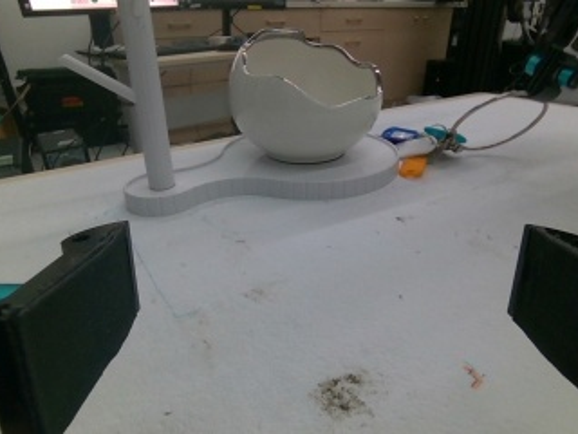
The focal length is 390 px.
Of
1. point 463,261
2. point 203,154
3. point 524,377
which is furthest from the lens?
point 203,154

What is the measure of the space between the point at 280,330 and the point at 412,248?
0.109m

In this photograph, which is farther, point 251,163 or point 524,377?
point 251,163

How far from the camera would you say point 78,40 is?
2606 mm

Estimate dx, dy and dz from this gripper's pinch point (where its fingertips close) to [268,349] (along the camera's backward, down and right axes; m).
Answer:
(-0.061, 0.052, -0.017)

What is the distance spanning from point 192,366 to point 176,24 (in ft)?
6.856

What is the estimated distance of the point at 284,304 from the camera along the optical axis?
7.95 inches

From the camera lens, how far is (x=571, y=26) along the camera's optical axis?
1.035ft

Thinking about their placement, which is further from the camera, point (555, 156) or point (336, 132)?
point (555, 156)

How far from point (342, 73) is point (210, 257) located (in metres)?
0.236

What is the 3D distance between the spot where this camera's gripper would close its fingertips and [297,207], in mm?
189

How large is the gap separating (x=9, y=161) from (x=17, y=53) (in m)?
1.658

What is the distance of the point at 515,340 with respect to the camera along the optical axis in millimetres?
178

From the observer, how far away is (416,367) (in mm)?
165

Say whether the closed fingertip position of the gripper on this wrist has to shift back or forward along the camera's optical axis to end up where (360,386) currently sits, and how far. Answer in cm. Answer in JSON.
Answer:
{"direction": "forward", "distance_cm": 4.4}

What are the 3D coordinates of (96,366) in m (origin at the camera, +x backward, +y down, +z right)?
(-0.069, 0.027, -0.034)

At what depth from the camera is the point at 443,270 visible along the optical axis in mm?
227

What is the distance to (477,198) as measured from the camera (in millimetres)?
313

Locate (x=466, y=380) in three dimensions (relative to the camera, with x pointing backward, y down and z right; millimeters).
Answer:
(-159, 66, 72)

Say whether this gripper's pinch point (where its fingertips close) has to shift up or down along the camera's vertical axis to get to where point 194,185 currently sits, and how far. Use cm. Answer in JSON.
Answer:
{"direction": "up", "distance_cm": 3.2}

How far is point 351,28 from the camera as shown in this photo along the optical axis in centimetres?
280.5

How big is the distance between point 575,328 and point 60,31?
3157mm

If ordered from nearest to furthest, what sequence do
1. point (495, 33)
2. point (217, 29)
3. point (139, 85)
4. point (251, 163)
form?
point (139, 85) < point (251, 163) < point (217, 29) < point (495, 33)

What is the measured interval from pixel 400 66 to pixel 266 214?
3.213 m

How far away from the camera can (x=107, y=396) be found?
0.153m

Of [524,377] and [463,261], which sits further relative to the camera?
[463,261]

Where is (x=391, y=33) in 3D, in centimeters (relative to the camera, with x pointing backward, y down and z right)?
(-297.7, -139.4, 77.4)
